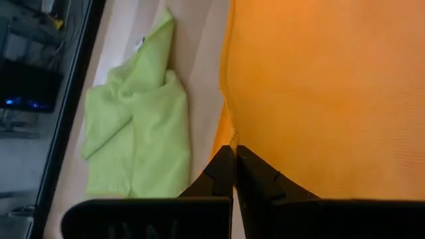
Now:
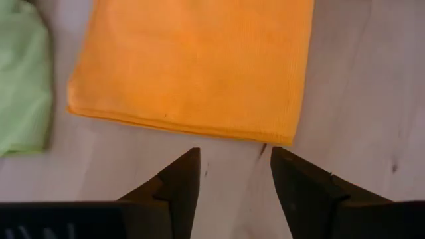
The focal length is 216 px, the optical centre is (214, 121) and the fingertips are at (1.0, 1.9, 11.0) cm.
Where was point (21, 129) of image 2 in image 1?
[167, 183]
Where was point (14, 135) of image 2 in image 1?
[161, 186]
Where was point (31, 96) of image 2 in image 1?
[174, 154]
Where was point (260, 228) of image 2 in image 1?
out of view
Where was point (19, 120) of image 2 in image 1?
[165, 175]
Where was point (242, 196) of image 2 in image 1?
out of view
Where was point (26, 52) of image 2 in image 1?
[170, 116]
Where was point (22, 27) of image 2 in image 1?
[168, 95]
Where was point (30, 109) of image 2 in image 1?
[174, 166]
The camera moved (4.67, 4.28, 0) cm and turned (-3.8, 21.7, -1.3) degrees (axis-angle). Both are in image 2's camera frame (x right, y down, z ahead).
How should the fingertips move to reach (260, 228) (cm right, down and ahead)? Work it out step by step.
Same point in image 1: out of view, so can't triangulate
Depth by eye ≈ 16.1 cm
Right of the camera = (x − centre x) × depth ÷ focal length = (260 − 214) × 16.1 ÷ 216 = 3.4 cm
Down from the camera = (y − centre y) × depth ÷ focal length = (228 − 121) × 16.1 ÷ 216 = 8.0 cm
From the fingertips = (right, down, depth) − fingertips = (3.4, 8.0, 16.1) − (1.0, 1.9, 11.0) = (2.4, 6.1, 5.1) cm
If I closed now, would that point be between the fingertips? no
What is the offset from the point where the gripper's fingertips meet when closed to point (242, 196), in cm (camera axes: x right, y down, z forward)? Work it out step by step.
Same point in image 1: out of view, so can't triangulate
Depth by eye ≈ 16.6 cm
Right of the camera = (x − centre x) × depth ÷ focal length = (242 − 214) × 16.6 ÷ 216 = 2.2 cm
Down from the camera = (y − centre y) × depth ÷ focal length = (196 − 121) × 16.6 ÷ 216 = 5.8 cm
From the fingertips = (right, down, depth) − fingertips = (2.2, 5.8, 16.6) − (1.0, 1.9, 11.0) = (1.2, 3.9, 5.6) cm
If I closed now, would that point be between the fingertips? no
